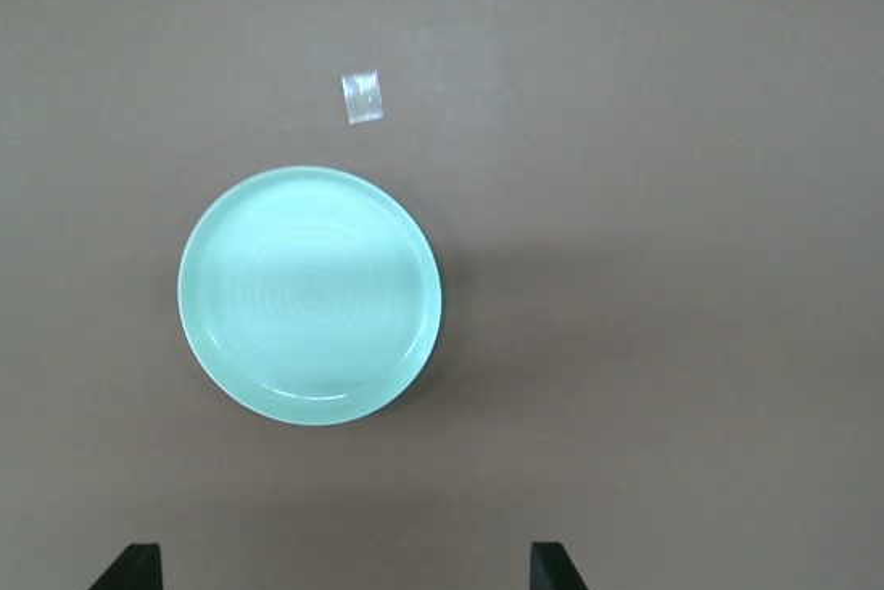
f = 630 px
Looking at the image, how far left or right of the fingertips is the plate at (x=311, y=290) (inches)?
Probably 1.7 inches left.
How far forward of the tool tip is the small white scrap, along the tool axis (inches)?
Estimated 10.5 inches.
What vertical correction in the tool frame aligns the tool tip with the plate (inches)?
Nudge it 2.3 inches up.
